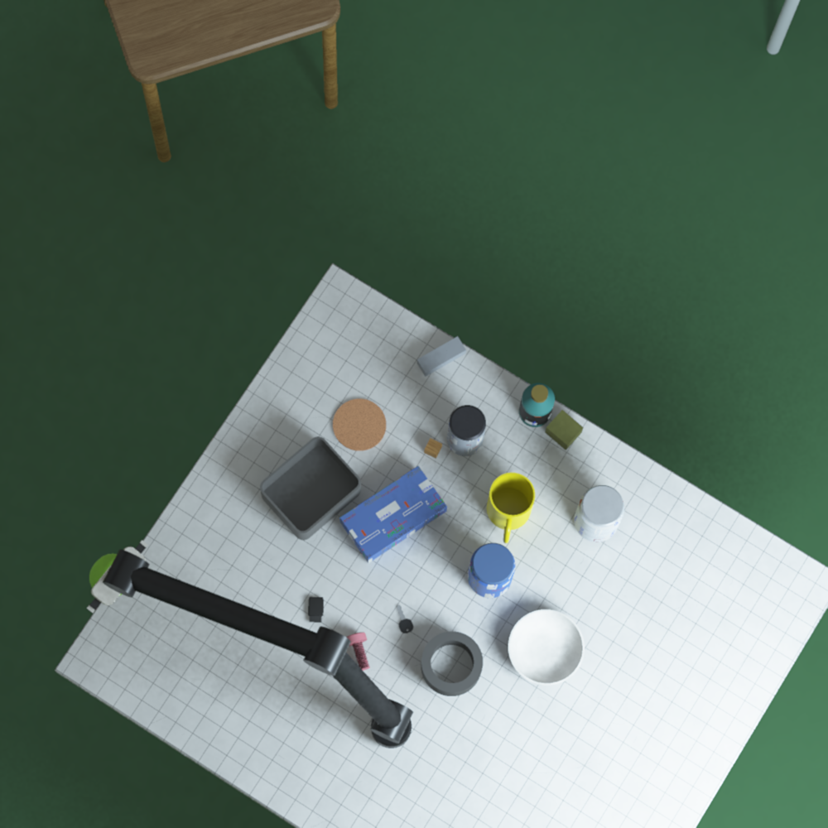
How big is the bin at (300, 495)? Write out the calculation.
Real span ~ 16.3 cm
Edges: (278, 516), (343, 459)
Span in pixels = sqrt((343 - 278)**2 + (516 - 459)**2) = 86 px
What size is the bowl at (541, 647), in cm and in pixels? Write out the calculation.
Real span ~ 13.4 cm
Edges: (508, 647), (584, 647)
Span in pixels = 584 - 508 = 76 px
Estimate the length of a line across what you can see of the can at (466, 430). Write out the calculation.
Real span ~ 6.5 cm
Edges: (448, 427), (484, 433)
Span in pixels = sqrt((484 - 448)**2 + (433 - 427)**2) = 36 px
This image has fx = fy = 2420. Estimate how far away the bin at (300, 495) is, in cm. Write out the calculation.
Depth = focal length * real span / span in pixels = 2420 * 16.3 / 86 = 458.7 cm
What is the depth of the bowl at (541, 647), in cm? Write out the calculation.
Depth = focal length * real span / span in pixels = 2420 * 13.4 / 76 = 426.7 cm
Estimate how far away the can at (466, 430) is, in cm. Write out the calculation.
Depth = focal length * real span / span in pixels = 2420 * 6.5 / 36 = 436.9 cm
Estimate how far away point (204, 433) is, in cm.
505.2
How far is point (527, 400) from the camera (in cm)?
432.7
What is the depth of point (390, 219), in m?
5.184
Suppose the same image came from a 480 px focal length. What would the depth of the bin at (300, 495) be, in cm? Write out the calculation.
Depth = focal length * real span / span in pixels = 480 * 16.3 / 86 = 91.0 cm
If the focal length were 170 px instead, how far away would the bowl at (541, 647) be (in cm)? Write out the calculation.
Depth = focal length * real span / span in pixels = 170 * 13.4 / 76 = 30.0 cm
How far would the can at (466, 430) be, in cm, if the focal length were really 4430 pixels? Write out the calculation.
Depth = focal length * real span / span in pixels = 4430 * 6.5 / 36 = 799.9 cm
